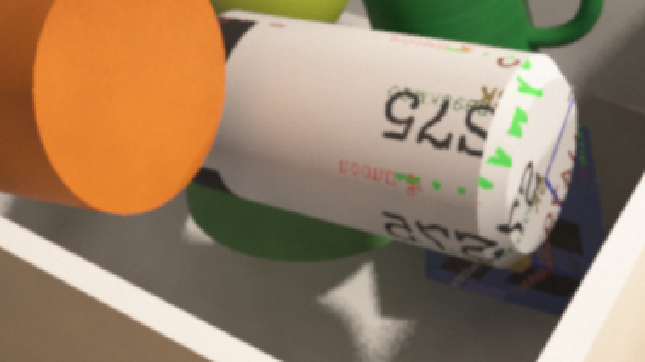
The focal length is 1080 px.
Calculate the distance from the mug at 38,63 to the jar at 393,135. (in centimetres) 11 centimeters.
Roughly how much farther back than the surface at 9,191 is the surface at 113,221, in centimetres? 19 centimeters.
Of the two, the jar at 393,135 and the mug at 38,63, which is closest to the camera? The mug.
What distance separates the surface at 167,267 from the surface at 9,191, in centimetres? 18 centimeters.
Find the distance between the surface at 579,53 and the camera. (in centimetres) 59 centimeters.
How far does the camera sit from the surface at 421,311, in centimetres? 48 centimeters.
